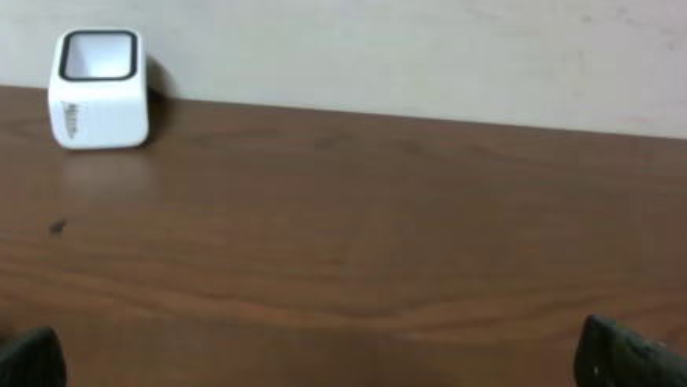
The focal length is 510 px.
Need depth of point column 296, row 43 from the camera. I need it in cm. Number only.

58.0

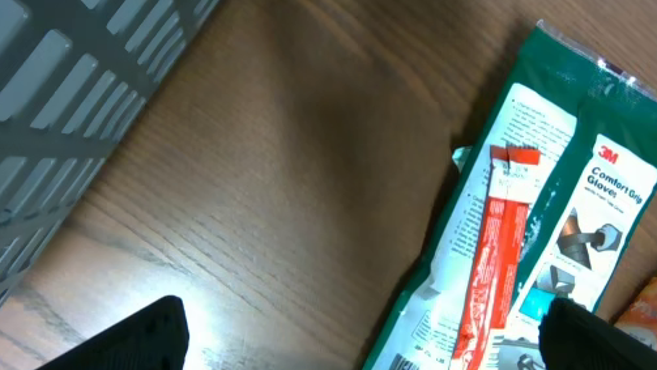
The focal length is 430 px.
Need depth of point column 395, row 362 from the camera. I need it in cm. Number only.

27.5

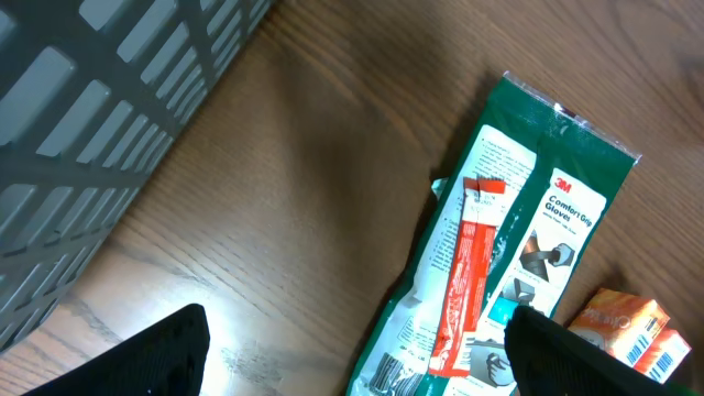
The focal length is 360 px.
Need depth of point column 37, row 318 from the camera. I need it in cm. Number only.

20.9

